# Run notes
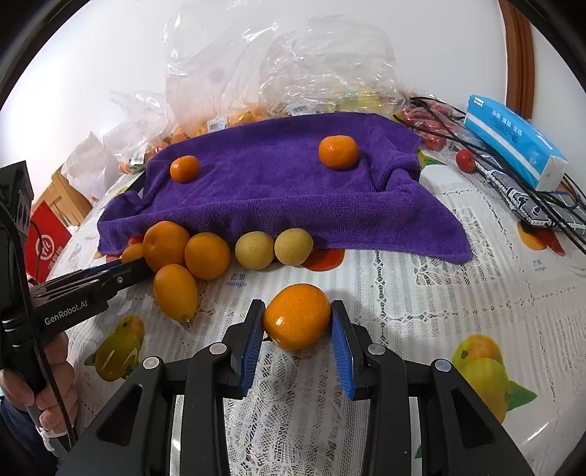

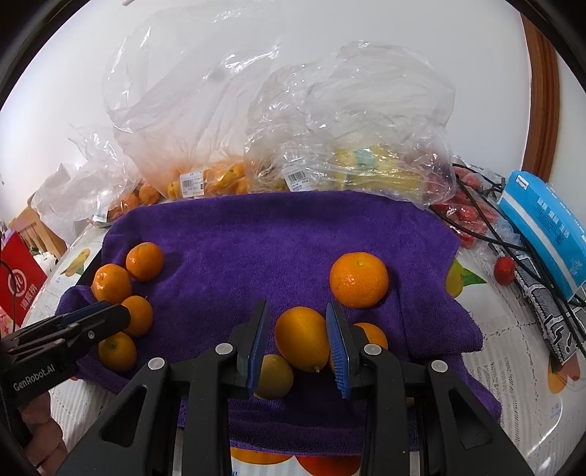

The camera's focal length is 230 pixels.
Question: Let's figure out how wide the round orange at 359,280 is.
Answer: The physical width of the round orange at 359,280 comes out to 41 mm.

